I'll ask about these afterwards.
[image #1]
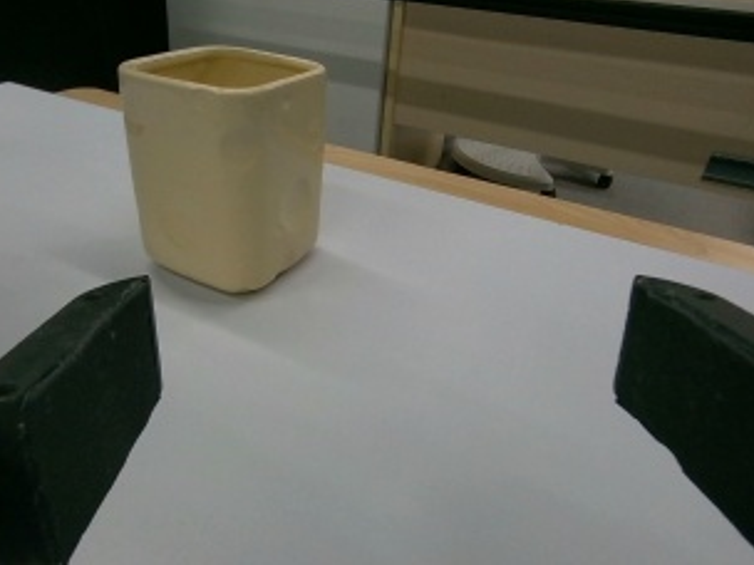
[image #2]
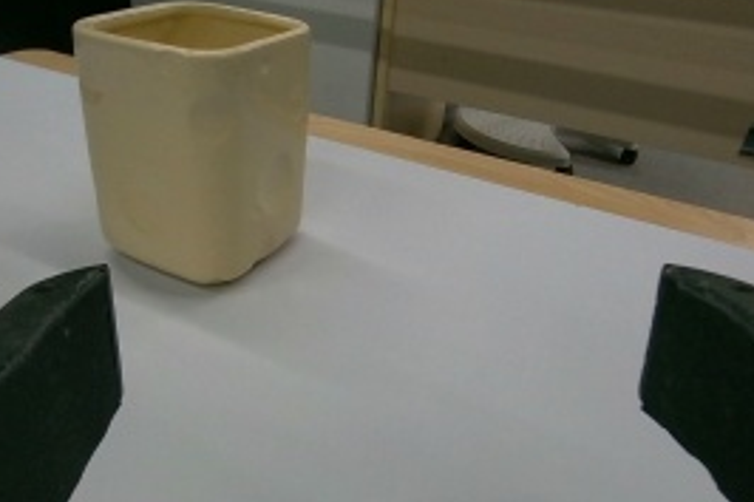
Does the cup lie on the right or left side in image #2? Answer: left
